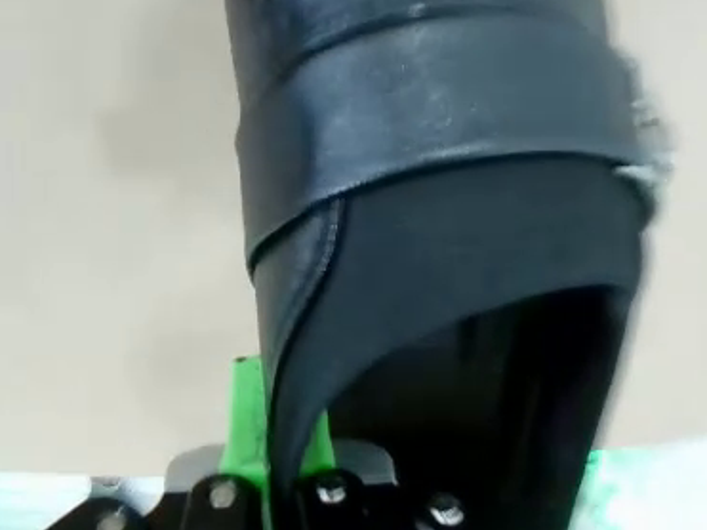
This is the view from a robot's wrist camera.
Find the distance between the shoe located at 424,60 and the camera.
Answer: 8.8 cm.
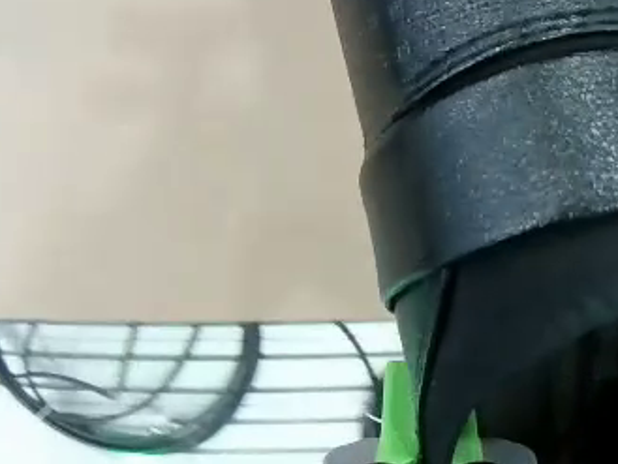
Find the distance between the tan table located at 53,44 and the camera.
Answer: 33.0 cm.
